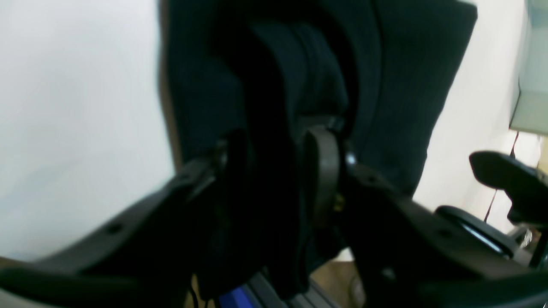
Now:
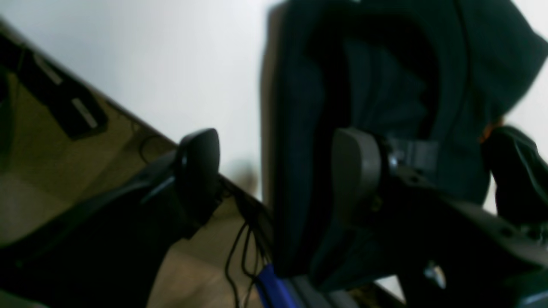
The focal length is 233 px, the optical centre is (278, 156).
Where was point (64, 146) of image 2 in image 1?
out of view
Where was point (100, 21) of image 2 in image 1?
out of view
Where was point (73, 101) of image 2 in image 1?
out of view
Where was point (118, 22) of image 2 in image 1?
out of view
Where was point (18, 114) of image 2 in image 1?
out of view
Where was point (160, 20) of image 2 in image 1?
out of view
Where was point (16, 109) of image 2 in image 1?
out of view
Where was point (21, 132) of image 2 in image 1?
out of view
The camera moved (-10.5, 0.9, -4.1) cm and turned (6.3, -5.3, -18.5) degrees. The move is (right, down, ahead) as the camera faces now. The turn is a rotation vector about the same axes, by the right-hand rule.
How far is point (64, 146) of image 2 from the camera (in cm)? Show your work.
Match in image 1: out of view, so can't triangulate
Estimated depth ≈ 74.0 cm
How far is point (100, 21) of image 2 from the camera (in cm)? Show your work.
Match in image 1: out of view, so can't triangulate
Estimated depth ≈ 11.6 cm
